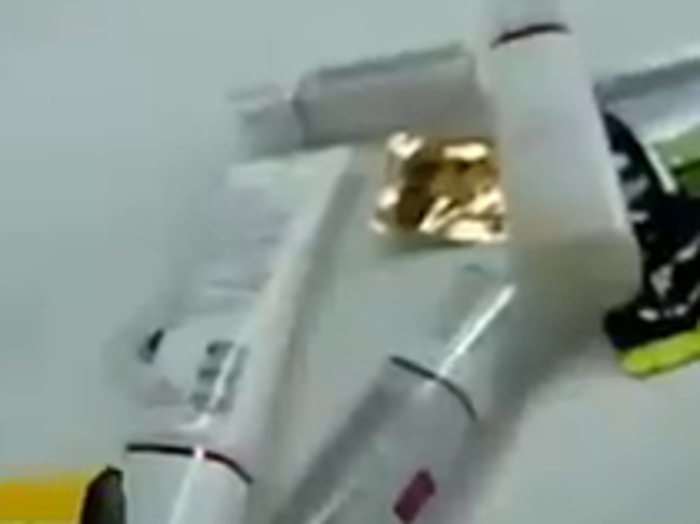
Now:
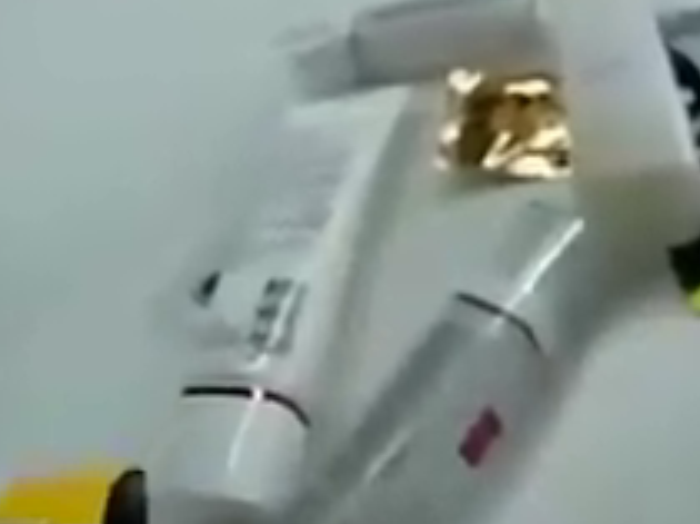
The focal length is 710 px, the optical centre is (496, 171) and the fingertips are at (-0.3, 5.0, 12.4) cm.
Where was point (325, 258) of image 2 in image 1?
[265, 320]
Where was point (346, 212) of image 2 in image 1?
[286, 273]
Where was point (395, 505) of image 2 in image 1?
out of view
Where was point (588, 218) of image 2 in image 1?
[520, 284]
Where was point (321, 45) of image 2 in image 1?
[268, 105]
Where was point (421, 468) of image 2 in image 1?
out of view
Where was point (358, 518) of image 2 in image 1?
out of view
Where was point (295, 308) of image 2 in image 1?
[235, 369]
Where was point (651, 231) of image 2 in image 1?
[584, 296]
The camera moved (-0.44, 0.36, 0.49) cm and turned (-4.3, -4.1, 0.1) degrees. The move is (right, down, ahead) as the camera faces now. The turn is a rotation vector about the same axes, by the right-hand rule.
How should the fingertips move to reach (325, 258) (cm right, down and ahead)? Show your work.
Match in image 1: (265, 320)
Lens distortion: too large to triangulate
Depth ≈ 22.5 cm
Right of the camera ≈ -5.6 cm
Down from the camera ≈ 2.8 cm
Offset = (right, down, depth) - fingertips = (-5.6, 2.8, 22.5) - (-0.3, 5.0, 12.4) = (-5.3, -2.2, 10.1) cm
Between the fingers? no
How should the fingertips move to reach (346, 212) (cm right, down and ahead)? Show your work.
Match in image 1: (286, 273)
Lens distortion: small
Corrected for the turn = (286, 273) rotated by (4.3, 4.1, -0.1) degrees = (342, 218)
Disparity in y = 218 - 212 = 6 px, too small to triangulate
Depth ≈ 24.2 cm
Right of the camera = (x - centre x) × depth / focal length = (346 - 496) × 24.2 / 710 = -5.1 cm
Down from the camera = (y - centre y) × depth / focal length = (212 - 171) × 24.2 / 710 = 1.4 cm
Offset = (right, down, depth) - fingertips = (-5.1, 1.4, 24.2) - (-0.3, 5.0, 12.4) = (-4.8, -3.6, 11.8) cm
Between the fingers? no
